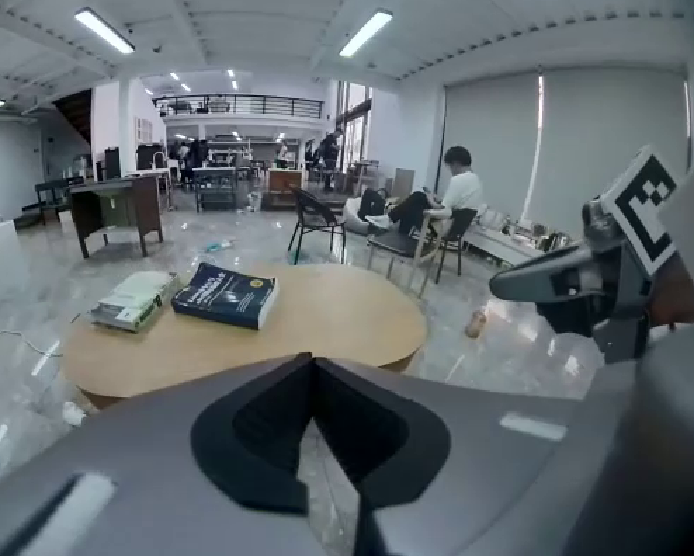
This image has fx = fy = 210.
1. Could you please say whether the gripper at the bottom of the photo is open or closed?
It looks closed, with the fingertips together.
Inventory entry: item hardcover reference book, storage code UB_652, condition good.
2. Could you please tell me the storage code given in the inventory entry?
The storage code in the entry is UB_652.
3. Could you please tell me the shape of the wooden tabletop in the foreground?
The tabletop has a rounded, roughly oval shape.
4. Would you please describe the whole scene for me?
This is a bright indoor workspace with a shiny floor, white walls, and several desks and chairs. A light wooden table with books on it stands near the gripper, and a person in a white top is sitting on a chair further back. More people and furniture can be seen in the background, below a railed upper level.
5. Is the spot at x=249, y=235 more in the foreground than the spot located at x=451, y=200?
nope
